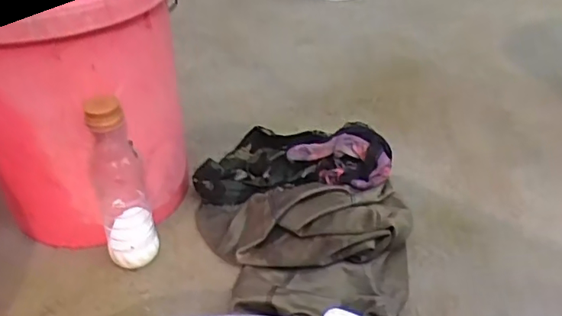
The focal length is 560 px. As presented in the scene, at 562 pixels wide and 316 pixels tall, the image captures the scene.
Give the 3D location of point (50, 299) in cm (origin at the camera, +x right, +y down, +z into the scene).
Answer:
(-29.8, 18.3, 72.6)

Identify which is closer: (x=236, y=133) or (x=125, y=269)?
(x=125, y=269)

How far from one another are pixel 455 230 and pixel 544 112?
17.53 inches

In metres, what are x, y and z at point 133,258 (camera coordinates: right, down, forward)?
(-0.194, 0.132, 0.739)

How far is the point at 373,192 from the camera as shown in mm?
781

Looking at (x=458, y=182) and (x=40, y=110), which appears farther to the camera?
(x=458, y=182)

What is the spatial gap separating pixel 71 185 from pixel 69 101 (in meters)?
0.12

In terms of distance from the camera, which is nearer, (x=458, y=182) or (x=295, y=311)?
(x=295, y=311)

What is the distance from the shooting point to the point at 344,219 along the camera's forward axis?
73.3cm

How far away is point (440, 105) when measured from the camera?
1076mm

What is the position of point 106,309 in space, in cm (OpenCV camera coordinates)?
(-21.7, 18.8, 69.8)

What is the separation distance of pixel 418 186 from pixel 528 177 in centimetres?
17.9

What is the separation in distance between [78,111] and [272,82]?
578 mm

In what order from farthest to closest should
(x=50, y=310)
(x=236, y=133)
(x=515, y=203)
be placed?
(x=236, y=133) > (x=515, y=203) > (x=50, y=310)

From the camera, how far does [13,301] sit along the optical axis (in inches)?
28.45

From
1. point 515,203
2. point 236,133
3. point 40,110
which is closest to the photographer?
point 40,110

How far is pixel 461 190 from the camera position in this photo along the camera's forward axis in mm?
874

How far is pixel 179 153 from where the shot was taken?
2.697 ft

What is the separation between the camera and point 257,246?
76.1 centimetres

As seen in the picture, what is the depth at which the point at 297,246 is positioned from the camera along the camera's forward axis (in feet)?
2.42

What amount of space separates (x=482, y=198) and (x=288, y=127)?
0.40m

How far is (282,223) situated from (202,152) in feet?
0.83

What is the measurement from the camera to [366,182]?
0.81m
